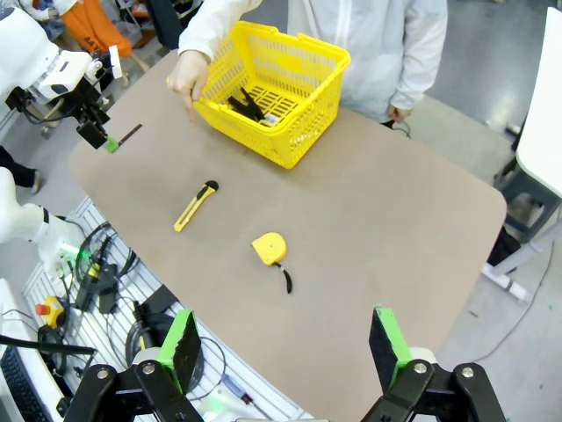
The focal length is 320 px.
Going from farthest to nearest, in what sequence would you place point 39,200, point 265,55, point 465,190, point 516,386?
point 39,200, point 516,386, point 265,55, point 465,190

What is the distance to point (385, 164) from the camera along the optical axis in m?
0.671

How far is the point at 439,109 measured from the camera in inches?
72.27

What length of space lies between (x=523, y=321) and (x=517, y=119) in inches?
53.41

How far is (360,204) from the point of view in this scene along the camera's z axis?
647 millimetres

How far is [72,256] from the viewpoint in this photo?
87.3cm

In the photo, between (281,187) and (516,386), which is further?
(516,386)

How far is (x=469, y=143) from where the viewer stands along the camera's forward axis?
170.5 centimetres

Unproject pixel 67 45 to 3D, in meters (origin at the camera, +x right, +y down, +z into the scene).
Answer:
(-1.908, -1.545, 2.084)

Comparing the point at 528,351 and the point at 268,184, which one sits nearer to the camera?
the point at 268,184

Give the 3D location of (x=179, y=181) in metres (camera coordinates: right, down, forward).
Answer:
(-0.253, -0.092, 0.767)

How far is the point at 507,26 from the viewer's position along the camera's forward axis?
2.057 metres

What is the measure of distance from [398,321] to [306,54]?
23.03 inches

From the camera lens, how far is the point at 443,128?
1.777 m

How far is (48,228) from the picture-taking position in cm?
79.4

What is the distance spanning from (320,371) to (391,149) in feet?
1.617

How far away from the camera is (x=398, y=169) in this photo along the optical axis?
660 mm

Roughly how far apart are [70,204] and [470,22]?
3749 millimetres

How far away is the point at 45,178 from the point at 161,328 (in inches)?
98.03

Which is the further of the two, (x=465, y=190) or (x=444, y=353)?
(x=444, y=353)

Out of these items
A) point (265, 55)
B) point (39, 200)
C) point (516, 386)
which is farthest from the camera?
point (39, 200)

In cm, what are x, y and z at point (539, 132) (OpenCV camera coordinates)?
(70.4, -23.4, 63.8)

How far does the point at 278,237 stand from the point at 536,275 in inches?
61.83
